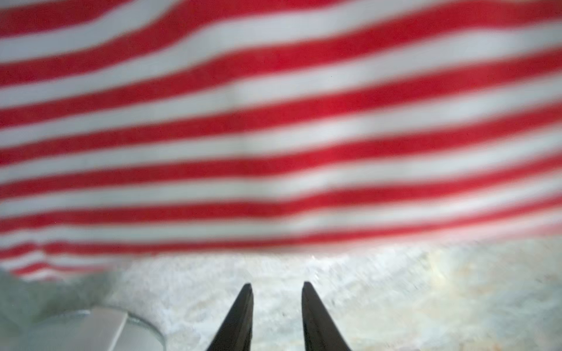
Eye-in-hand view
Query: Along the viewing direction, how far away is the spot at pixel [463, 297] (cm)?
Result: About 16cm.
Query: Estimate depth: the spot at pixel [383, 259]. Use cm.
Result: It's 13cm away.
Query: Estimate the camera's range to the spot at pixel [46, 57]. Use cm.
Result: Around 6cm.
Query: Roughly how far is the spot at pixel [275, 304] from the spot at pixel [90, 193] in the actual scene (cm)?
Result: Somewhere around 12cm.
